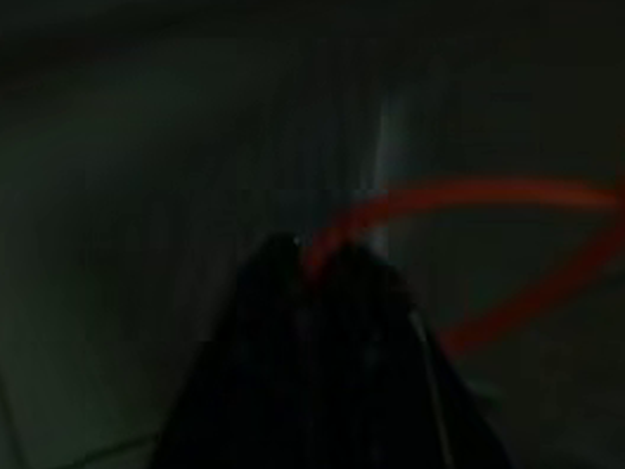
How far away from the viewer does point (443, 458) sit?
0.076m

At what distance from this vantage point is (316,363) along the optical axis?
87mm

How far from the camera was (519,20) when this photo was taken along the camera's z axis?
0.703 meters

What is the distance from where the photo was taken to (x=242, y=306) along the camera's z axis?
0.094 meters

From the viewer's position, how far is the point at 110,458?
0.620m

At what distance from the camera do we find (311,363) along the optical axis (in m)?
0.087

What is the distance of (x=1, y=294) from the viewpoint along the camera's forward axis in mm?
604
